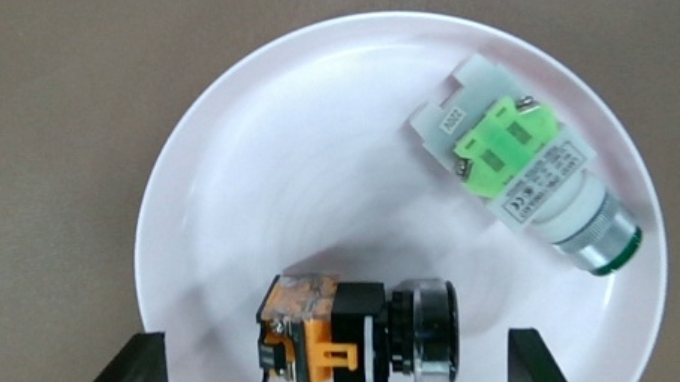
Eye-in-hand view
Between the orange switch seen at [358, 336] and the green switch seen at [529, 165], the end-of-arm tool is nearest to the orange switch.
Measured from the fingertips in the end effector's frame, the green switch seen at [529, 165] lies 5.9 cm right, 4.6 cm up and 2.2 cm forward.
